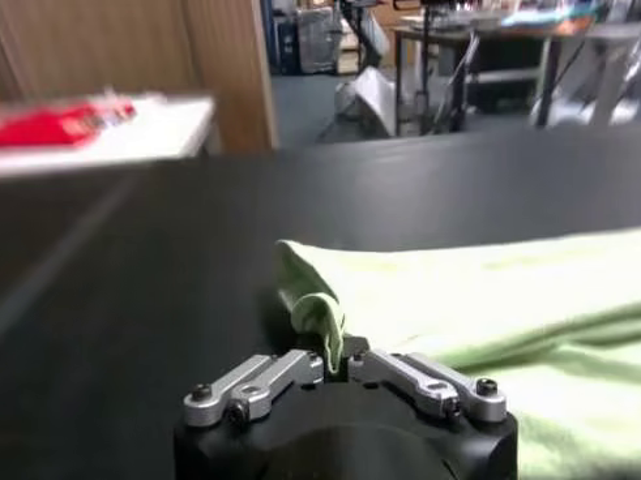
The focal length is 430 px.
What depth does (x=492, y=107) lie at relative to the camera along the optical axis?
3.765m

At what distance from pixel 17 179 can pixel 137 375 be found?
0.451 meters

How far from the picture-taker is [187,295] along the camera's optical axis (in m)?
0.303

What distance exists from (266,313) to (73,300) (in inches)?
5.72

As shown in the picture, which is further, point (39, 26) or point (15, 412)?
point (39, 26)

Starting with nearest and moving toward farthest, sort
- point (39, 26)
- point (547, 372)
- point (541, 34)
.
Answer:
point (547, 372) → point (39, 26) → point (541, 34)

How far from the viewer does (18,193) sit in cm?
50.4

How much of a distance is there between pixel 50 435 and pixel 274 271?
0.168 m

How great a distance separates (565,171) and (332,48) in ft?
19.179

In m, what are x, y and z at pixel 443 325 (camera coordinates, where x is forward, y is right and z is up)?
(0.264, 0.075, -0.052)

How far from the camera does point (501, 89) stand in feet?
12.193

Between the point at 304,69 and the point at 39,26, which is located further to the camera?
the point at 304,69

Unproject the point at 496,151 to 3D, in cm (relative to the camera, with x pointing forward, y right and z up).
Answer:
(51.2, 20.9, 10.5)

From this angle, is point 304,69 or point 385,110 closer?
point 385,110

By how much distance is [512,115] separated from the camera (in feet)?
11.574

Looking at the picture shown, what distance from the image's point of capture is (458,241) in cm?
34.4

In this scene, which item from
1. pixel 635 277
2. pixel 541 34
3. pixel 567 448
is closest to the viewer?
pixel 567 448

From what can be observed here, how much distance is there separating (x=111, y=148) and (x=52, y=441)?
1.806 ft

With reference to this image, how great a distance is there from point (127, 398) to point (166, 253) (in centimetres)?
15.3

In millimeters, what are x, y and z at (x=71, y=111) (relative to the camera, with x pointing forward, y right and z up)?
(801, -473, 244)

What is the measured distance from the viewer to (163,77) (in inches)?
50.05

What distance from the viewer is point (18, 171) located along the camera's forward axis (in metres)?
0.584

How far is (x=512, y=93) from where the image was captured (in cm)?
371.8
